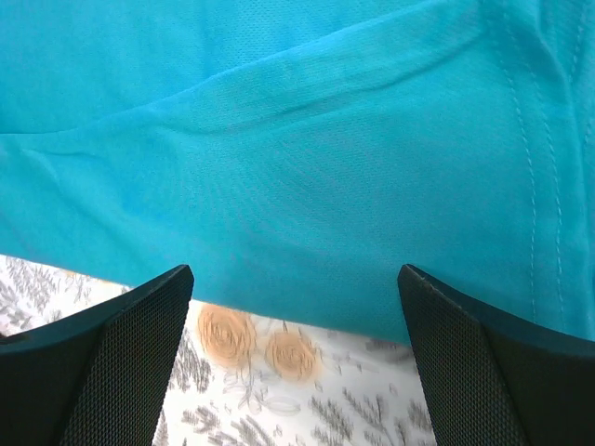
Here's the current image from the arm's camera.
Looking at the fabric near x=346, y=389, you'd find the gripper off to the left in this shot.
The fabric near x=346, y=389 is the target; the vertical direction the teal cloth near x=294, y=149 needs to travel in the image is down.
